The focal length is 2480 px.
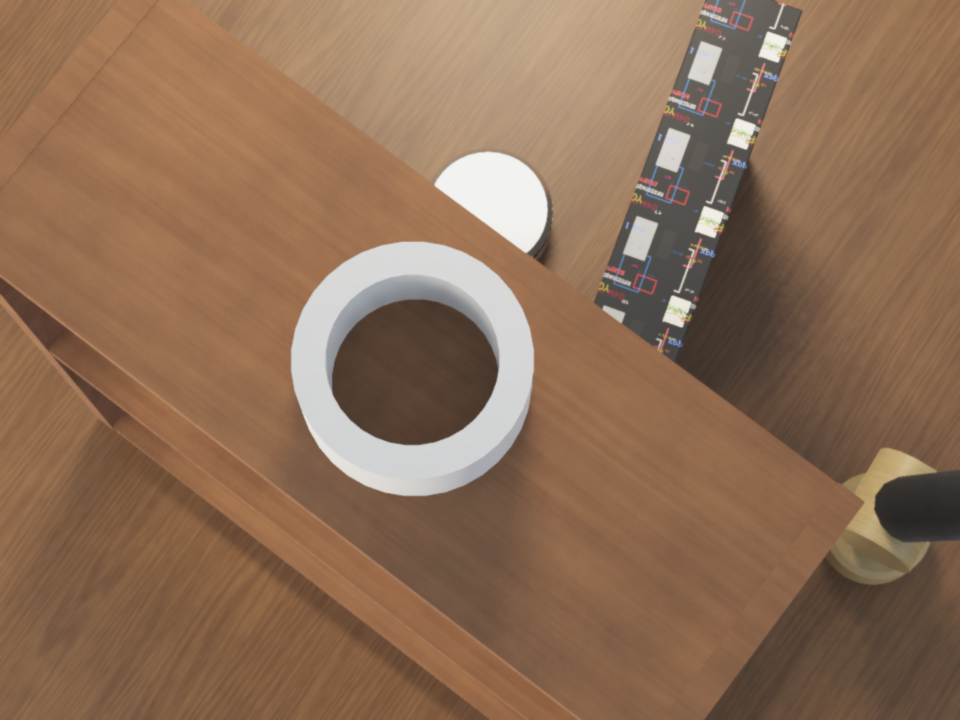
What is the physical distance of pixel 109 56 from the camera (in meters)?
1.16

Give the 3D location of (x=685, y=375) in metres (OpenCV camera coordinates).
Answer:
(0.093, 0.007, 1.125)

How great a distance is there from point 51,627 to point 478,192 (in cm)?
39.5

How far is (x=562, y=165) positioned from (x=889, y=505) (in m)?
0.35

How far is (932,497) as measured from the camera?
1.40 meters

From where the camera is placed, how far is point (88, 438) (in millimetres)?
1627

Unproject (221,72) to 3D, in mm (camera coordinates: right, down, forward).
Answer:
(-120, -134, 1155)

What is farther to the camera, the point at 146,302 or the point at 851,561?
the point at 851,561

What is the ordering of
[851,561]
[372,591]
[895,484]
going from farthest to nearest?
[851,561] > [895,484] > [372,591]

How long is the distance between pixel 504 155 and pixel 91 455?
33.4 cm

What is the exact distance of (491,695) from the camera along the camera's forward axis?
5.176 feet

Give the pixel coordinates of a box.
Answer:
(695,168)

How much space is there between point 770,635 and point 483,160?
1.183 ft

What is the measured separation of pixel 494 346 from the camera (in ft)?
3.65

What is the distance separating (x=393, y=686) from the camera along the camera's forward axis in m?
1.59

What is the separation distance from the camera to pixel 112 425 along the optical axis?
63.39 inches

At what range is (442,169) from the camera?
5.345 feet

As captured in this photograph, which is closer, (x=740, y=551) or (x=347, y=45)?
(x=740, y=551)
